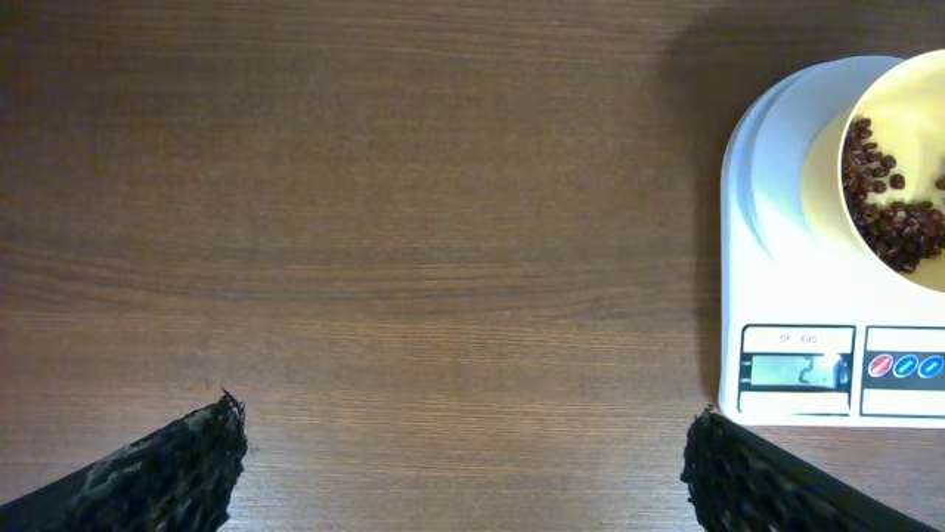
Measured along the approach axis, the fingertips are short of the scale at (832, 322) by 6.7 inches.
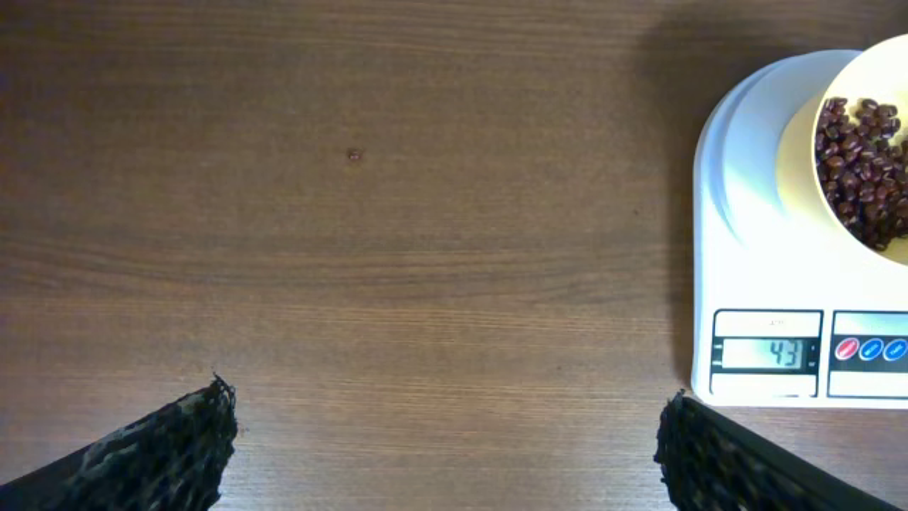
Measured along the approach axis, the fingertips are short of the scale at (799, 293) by 6.9 inches.
